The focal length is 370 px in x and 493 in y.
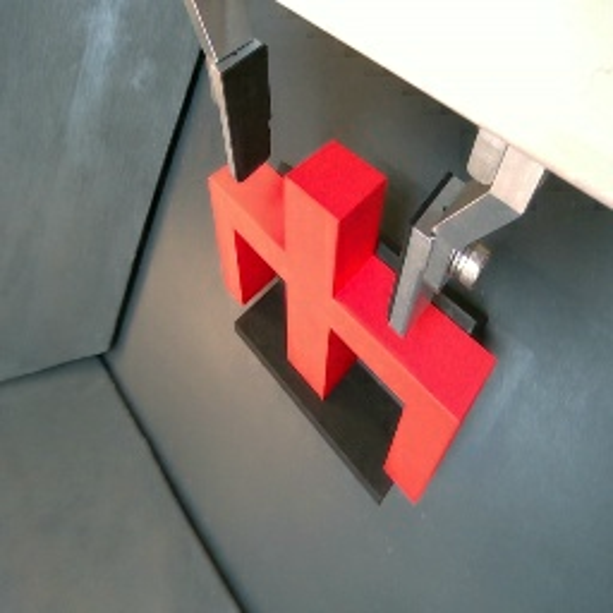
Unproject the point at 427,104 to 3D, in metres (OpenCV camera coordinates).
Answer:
(0.074, -0.087, 0.214)

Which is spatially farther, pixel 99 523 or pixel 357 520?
pixel 99 523

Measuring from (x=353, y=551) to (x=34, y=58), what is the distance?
36.4cm

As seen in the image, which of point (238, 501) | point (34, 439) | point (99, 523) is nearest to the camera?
point (238, 501)

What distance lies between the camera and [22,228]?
1.075ft

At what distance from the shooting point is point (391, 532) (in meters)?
0.225

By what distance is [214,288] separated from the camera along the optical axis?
304mm

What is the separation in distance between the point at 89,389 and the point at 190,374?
0.127 meters

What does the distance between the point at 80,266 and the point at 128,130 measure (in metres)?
0.106

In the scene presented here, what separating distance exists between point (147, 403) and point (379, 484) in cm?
24.4

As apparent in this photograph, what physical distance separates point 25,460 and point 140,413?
103 millimetres

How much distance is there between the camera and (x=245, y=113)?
0.150 meters

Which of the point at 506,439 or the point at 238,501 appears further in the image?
the point at 238,501

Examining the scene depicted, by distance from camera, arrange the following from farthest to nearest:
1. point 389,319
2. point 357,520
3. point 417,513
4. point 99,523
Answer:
point 99,523, point 357,520, point 417,513, point 389,319

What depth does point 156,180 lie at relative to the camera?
1.072 ft

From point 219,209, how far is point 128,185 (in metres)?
0.158

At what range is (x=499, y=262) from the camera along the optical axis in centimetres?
19.4

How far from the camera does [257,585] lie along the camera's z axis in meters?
0.280

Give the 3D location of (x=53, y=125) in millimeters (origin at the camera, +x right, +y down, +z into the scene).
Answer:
(-204, -112, 307)

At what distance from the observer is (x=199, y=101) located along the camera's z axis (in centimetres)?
31.2

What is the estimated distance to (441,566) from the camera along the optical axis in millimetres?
209

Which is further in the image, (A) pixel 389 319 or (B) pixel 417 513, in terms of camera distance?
(B) pixel 417 513

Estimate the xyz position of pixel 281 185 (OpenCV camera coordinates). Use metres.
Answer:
(-0.010, -0.049, 0.204)
